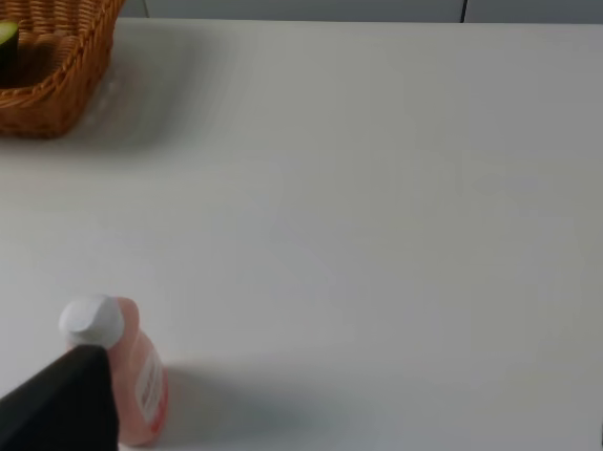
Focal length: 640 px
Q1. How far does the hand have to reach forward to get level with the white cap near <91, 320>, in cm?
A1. 15.4

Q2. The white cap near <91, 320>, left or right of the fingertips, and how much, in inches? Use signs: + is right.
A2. -4.3

